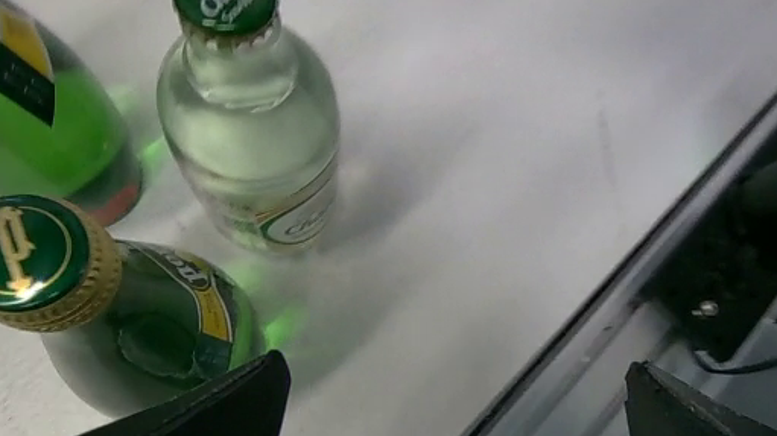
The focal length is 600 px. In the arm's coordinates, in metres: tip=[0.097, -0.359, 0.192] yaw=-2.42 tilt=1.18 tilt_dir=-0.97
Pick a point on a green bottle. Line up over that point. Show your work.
Green bottle: at (140, 321)
Going straight down, the gripper lands at: (374, 423)
Offset right in the image ≈ -0.081 m
Offset up in the image ≈ 0.015 m
Image right, in the arm's axes = (cos(yaw), sin(yaw)) = (cos(-2.42), sin(-2.42)) = (-0.751, -0.661)
Image up, in the arm's axes = (-sin(yaw), cos(yaw)) = (0.661, -0.751)
Move = offset right * image right + offset up * image up = -0.081 * (-0.751, -0.661) + 0.015 * (0.661, -0.751) = (0.071, 0.042) m
New position = tip + move = (0.097, -0.359) + (0.071, 0.042) = (0.168, -0.317) m
Length of the move = sqrt(0.071^2 + 0.042^2) = 0.082 m
Lined up before moving (within 0.02 m)? 0.082 >= 0.02, so no
